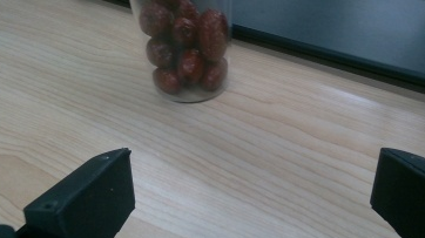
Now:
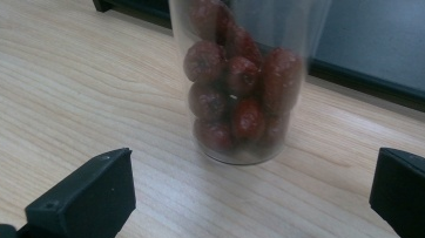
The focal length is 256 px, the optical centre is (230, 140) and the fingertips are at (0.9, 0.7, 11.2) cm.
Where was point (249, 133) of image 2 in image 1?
[189, 72]
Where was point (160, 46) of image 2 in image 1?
[131, 24]
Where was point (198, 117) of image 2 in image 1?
[155, 66]
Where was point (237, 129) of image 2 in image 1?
[181, 70]
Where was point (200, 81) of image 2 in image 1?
[151, 33]
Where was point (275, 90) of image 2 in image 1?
[206, 39]
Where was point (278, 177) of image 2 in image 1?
[217, 111]
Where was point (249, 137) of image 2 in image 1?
[189, 76]
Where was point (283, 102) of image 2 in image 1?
[213, 49]
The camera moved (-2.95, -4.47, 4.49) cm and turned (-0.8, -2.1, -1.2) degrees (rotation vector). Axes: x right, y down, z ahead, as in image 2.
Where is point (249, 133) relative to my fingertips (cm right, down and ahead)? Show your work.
Match in image 1: (189, 72)
Lens distortion: small
Corrected for the turn = (189, 72) rotated by (0.8, 2.1, 1.2) degrees = (200, 68)
Shift in y = 68 - 133 = -65 px
Pixels from centre = 68 - 140 = -72 px
Depth = (focal length * move down - pixels from centre * move ahead) / shift = (256 * (-4.47) - (-72) * 4.49) / (-65) = (-1144.32 - (-323.28)) / (-65) = -821.04 / (-65) = 12.6 cm
Right of the camera = (x - centre x) * depth / focal length = (249 - 230) * 12.6 / 256 = 0.9 cm
Down from the camera = (y - centre y) * depth / focal length = (133 - 140) * 12.6 / 256 = -0.3 cm
From the fingertips = (right, down, depth) - fingertips = (0.9, -0.3, 12.6) - (0.9, 0.7, 11.2) = (0.0, -1.0, 1.4) cm
Is that point where the fingertips would close? no
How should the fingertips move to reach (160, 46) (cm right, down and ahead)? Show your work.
Match in image 1: (131, 24)
Lens distortion: small
Corrected for the turn = (131, 24) rotated by (0.8, 2.1, 1.2) degrees = (143, 19)
Shift in y = 19 - 46 = -27 px
Pixels from centre = 19 - 140 = -121 px
Depth = (focal length * move down - pixels from centre * move ahead) / shift = (256 * (-4.47) - (-121) * 4.49) / (-27) = (-1144.32 - (-543.29)) / (-27) = -601.03 / (-27) = 22.3 cm
Right of the camera = (x - centre x) * depth / focal length = (160 - 230) * 22.3 / 256 = -6.1 cm
Down from the camera = (y - centre y) * depth / focal length = (46 - 140) * 22.3 / 256 = -8.2 cm
From the fingertips = (right, down, depth) - fingertips = (-6.1, -8.2, 22.3) - (0.9, 0.7, 11.2) = (-7.0, -8.9, 11.1) cm
Is that point where the fingertips would close? no
